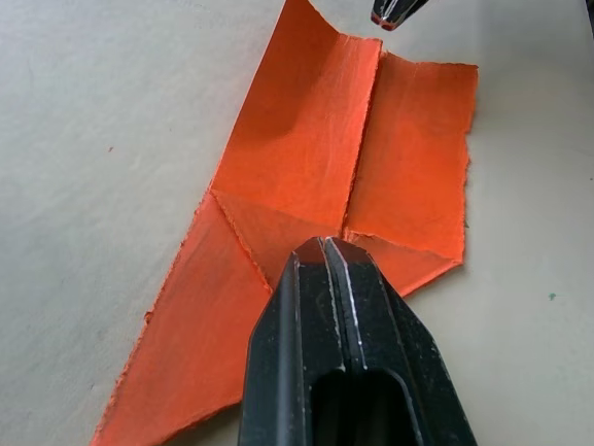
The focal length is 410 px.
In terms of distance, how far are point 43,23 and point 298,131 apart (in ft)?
0.295

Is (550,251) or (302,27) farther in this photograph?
(302,27)

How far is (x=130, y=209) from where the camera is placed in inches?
4.04

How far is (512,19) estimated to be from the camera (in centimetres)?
16.5

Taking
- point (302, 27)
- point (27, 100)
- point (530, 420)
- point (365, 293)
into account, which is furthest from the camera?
point (302, 27)

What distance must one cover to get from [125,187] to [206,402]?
0.191ft

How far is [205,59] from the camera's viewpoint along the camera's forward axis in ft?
0.434

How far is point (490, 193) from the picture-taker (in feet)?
0.410

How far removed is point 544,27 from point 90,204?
181mm

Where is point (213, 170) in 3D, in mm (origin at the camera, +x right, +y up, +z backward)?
(-23, 15, -112)

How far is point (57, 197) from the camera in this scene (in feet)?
0.333

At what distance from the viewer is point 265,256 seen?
0.327 feet

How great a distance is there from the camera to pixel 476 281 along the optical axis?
0.109 m

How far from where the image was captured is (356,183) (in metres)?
0.116

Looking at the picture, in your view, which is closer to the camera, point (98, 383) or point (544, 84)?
point (98, 383)

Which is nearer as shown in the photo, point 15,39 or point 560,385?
point 560,385

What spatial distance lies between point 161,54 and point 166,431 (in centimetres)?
11.0

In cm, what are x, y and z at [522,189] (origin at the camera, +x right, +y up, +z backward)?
(7.1, 1.1, -12.8)

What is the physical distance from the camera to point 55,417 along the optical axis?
7.8 cm

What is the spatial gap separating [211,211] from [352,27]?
92mm

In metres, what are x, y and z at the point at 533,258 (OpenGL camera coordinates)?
(0.068, -0.010, -0.116)

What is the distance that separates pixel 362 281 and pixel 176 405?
0.045m

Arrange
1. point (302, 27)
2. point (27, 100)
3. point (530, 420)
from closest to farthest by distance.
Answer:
point (530, 420) < point (27, 100) < point (302, 27)
